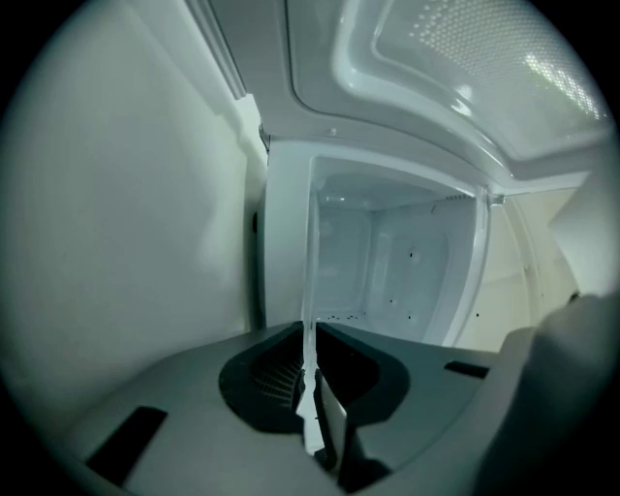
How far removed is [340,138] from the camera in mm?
72

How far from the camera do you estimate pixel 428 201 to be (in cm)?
16.4

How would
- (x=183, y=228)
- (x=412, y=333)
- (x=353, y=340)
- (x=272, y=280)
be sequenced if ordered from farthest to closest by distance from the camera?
(x=412, y=333), (x=272, y=280), (x=353, y=340), (x=183, y=228)

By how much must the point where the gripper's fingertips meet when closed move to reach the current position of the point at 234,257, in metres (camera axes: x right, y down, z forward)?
(-0.060, -0.048, -0.015)

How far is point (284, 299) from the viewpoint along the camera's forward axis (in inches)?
3.68

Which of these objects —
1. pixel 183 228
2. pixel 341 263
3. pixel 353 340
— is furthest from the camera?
pixel 341 263

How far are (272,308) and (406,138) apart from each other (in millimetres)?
134

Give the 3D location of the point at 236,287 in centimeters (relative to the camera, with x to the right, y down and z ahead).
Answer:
(-5.3, 2.8, 9.8)

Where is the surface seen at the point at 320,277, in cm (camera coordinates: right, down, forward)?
(2.7, 7.0, 35.6)

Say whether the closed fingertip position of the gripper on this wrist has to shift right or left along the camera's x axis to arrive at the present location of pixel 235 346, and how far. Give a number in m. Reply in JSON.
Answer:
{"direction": "left", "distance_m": 0.048}

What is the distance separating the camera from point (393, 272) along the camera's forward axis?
28.2cm

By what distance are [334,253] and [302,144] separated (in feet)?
0.940

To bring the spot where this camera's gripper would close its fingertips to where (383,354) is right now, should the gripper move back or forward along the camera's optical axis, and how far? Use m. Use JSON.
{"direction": "back", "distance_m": 0.055}

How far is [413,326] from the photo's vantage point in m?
0.195

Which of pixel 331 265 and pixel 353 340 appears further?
pixel 331 265

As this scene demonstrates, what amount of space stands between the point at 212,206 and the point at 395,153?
4.55 inches

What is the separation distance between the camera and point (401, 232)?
0.820ft

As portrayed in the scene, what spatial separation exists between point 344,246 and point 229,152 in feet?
1.017

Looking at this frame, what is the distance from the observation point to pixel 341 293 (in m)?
0.367

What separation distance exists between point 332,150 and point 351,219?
26.8cm

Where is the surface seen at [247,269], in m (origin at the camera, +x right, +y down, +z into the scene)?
(-0.051, 0.017, 0.115)

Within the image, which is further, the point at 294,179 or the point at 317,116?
the point at 294,179

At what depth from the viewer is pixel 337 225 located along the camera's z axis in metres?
0.336

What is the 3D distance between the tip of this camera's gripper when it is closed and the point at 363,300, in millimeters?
300

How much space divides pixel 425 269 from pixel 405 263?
0.196ft

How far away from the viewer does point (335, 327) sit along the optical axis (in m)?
0.087

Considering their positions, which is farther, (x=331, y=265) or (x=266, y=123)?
(x=331, y=265)
